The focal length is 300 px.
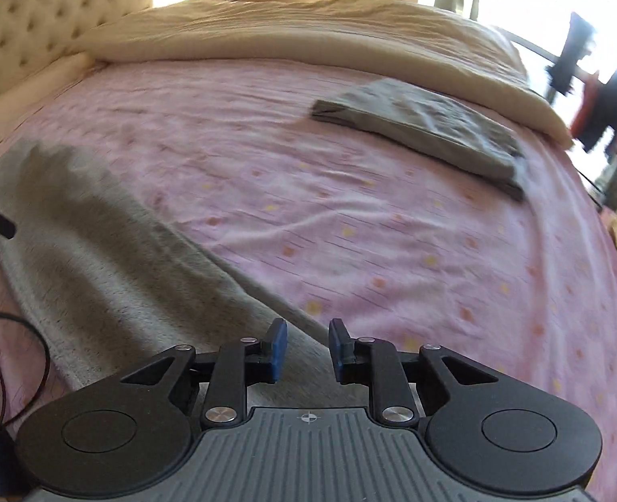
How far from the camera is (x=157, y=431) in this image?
47 millimetres

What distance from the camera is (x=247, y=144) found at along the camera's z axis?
0.38 metres

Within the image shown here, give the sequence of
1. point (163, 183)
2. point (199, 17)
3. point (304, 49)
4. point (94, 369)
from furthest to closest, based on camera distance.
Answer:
point (199, 17) > point (304, 49) > point (163, 183) > point (94, 369)

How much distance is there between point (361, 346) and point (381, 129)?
373 mm

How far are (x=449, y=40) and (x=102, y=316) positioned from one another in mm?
1128

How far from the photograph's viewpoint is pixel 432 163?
1.206ft

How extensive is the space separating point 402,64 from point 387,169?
419 mm

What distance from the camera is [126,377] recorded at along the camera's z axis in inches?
2.54

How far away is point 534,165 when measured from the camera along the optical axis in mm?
408

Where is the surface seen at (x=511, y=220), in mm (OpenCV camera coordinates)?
(252, -39, 309)

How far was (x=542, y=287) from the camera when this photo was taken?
0.24m

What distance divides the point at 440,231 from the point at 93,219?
1.201 ft

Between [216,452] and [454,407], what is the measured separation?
2.00 inches

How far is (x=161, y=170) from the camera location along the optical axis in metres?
0.34

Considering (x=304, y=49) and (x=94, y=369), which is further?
(x=304, y=49)

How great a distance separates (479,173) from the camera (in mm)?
349

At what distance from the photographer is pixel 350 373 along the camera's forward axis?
9.0 centimetres

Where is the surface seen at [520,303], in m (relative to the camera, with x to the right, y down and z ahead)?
(0.204, 0.049, 0.232)

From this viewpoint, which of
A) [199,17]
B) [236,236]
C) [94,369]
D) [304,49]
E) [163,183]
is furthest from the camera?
[199,17]

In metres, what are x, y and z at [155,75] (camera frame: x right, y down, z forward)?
(-0.411, -0.477, 0.628)

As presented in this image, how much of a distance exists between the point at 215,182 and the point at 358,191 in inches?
6.32

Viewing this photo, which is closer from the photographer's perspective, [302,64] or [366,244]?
[366,244]

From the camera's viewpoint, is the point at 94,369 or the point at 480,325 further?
the point at 480,325
